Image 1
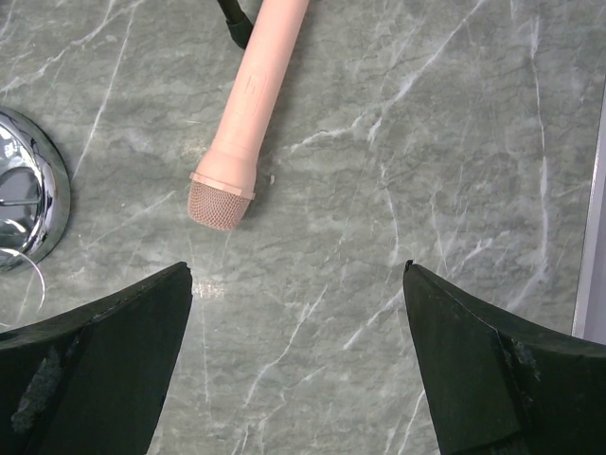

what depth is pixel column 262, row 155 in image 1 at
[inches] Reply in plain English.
Roughly 12.1in from the viewpoint.
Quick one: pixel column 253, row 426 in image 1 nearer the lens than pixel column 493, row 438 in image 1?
no
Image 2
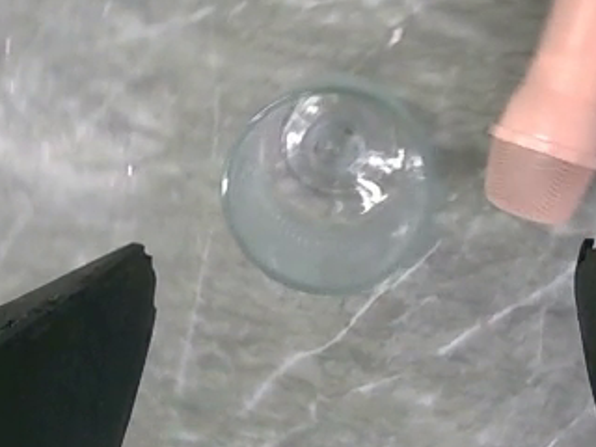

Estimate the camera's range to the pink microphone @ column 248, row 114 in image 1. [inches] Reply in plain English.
Maybe 10.6in.
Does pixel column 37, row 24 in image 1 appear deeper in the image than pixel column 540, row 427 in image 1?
yes
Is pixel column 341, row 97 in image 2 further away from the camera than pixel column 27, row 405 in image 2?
yes
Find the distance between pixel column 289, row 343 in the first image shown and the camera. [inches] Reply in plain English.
12.7in from the camera.
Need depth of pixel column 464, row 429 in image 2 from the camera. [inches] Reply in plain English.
14.8in, roughly.
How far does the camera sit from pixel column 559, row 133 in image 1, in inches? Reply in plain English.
The depth is 11.7in.
